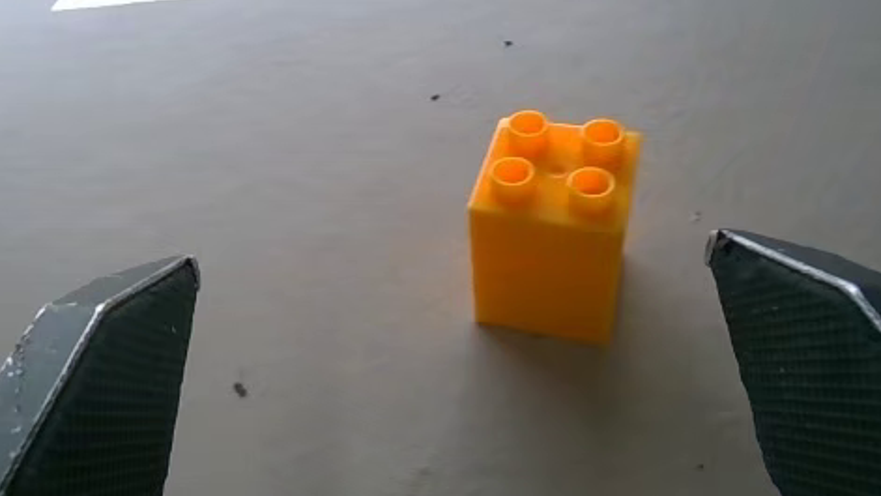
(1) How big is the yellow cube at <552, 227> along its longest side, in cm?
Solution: 4.3
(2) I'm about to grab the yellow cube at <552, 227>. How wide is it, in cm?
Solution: 2.9
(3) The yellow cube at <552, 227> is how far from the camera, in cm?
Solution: 13.6
